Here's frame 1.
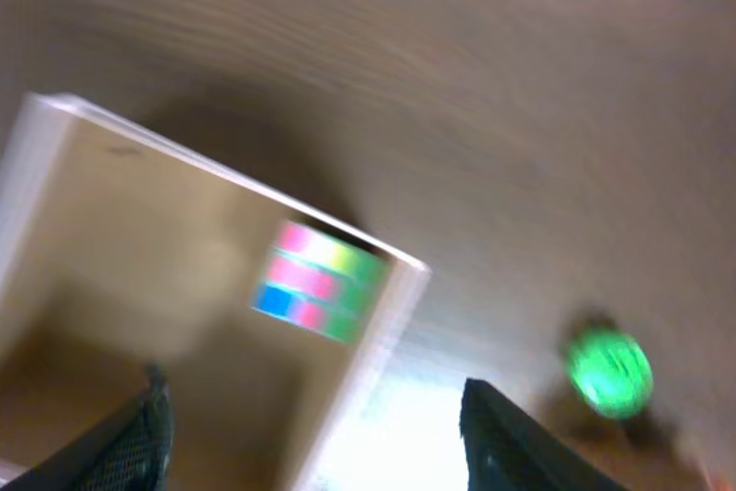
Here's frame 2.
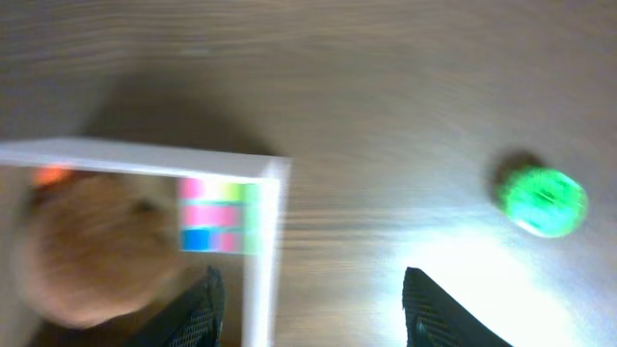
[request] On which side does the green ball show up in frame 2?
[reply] Right.
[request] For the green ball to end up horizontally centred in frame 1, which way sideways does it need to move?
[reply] Left.
